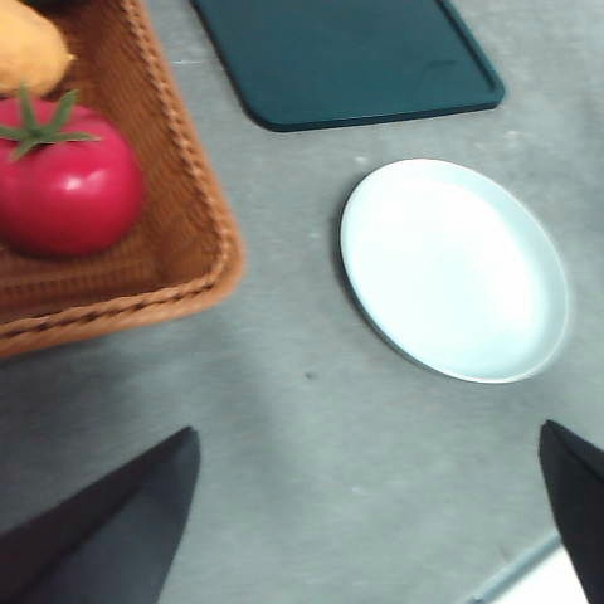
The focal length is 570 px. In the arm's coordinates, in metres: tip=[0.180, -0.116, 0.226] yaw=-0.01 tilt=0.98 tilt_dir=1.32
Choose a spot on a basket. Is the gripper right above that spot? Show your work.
Basket: at (188, 252)
Where the gripper would land: (236, 579)
Gap right in the image ≈ -0.054 m
Gap up in the image ≈ 0.154 m
Image right, in the arm's axes = (cos(yaw), sin(yaw)) = (cos(-0.01), sin(-0.01)) = (1.000, -0.010)
Image up, in the arm's axes = (-sin(yaw), cos(yaw)) = (0.010, 1.000)
Move = gap right × image right + gap up × image up = -0.054 × (1.000, -0.010) + 0.154 × (0.010, 1.000) = (-0.052, 0.155) m
Goal = tip + move = (0.180, -0.116) + (-0.052, 0.155) = (0.128, 0.039) m
Length of the move = √((-0.052)² + 0.155²) = 0.163 m
Lined up (within 0.02 m)? 0.163 ≥ 0.02, so no
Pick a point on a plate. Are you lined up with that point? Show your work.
Plate: at (457, 269)
Where the gripper would land: (236, 579)
Gap right in the image ≈ 0.137 m
Gap up in the image ≈ 0.216 m
Image right, in the arm's axes = (cos(yaw), sin(yaw)) = (cos(-0.01), sin(-0.01)) = (1.000, -0.010)
Image up, in the arm's axes = (-sin(yaw), cos(yaw)) = (0.010, 1.000)
Move = gap right × image right + gap up × image up = 0.137 × (1.000, -0.010) + 0.216 × (0.010, 1.000) = (0.139, 0.215) m
Goal = tip + move = (0.180, -0.116) + (0.139, 0.215) = (0.319, 0.099) m
Length of the move = √(0.139² + 0.215²) = 0.256 m
Lined up (within 0.02 m)? 0.256 ≥ 0.02, so no
